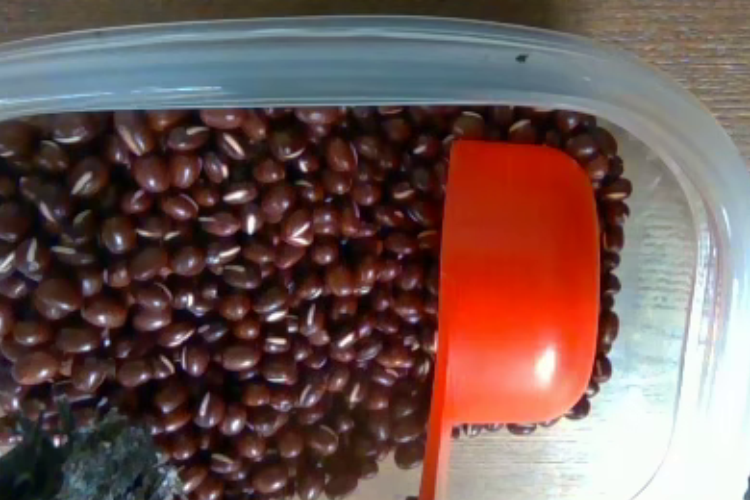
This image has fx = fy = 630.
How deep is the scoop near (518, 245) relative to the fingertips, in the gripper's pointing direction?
I'd say 2.6cm.

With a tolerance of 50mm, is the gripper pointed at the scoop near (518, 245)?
Yes

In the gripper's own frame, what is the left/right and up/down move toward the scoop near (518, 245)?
The gripper should go 0.9cm right and 2.2cm up.

